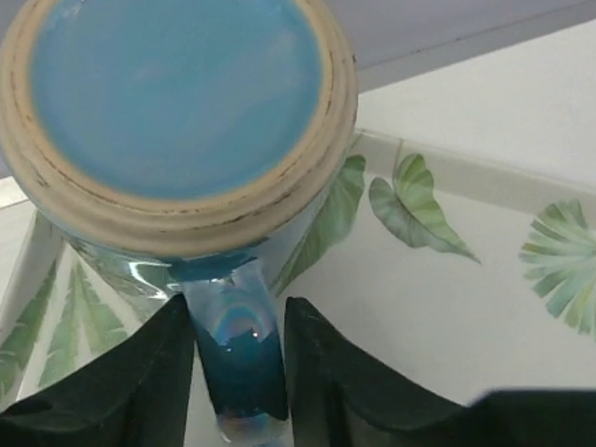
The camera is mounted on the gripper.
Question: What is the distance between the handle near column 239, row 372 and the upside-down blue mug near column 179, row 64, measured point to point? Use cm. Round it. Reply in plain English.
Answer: It's about 7 centimetres.

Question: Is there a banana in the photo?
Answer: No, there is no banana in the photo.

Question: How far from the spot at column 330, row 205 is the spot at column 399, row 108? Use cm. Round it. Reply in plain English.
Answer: Around 6 centimetres, point to point.

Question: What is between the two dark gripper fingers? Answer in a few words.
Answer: The mug's handle

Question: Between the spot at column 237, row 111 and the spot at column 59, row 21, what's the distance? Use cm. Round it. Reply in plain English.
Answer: Looks like 4 centimetres.

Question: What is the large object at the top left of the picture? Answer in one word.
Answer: Mug

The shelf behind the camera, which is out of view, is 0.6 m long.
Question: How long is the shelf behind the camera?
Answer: The shelf behind the camera is 0.6 m long.

